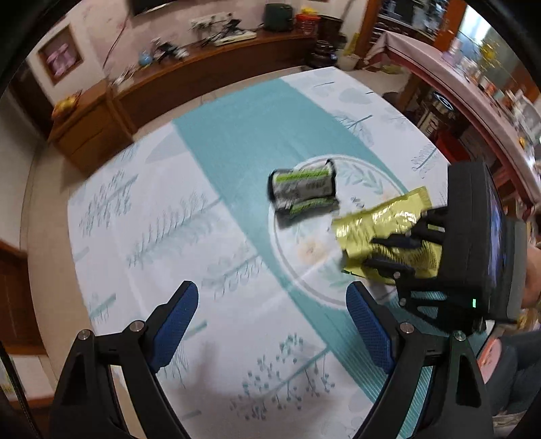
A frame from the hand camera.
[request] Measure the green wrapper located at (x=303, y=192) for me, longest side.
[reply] It's about 0.079 m long.
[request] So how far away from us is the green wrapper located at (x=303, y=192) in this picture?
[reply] It's 0.224 m away.
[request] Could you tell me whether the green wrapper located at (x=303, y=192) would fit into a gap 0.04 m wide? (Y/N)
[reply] N.
